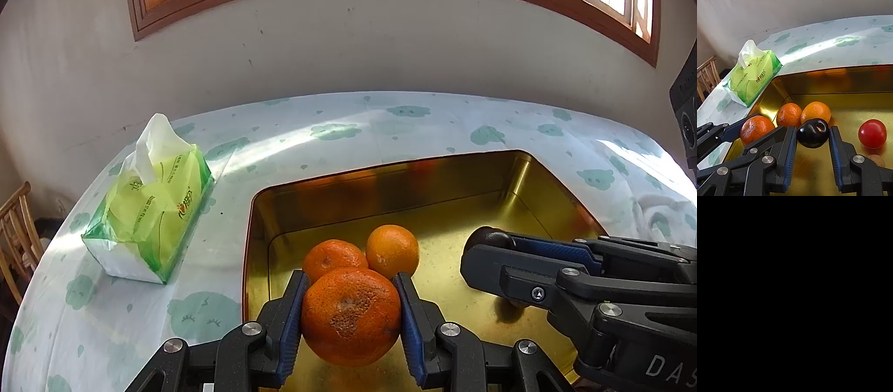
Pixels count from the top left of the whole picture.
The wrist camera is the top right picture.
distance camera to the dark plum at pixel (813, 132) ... 111 mm
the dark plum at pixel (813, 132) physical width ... 23 mm
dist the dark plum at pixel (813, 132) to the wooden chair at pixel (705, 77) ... 1351 mm
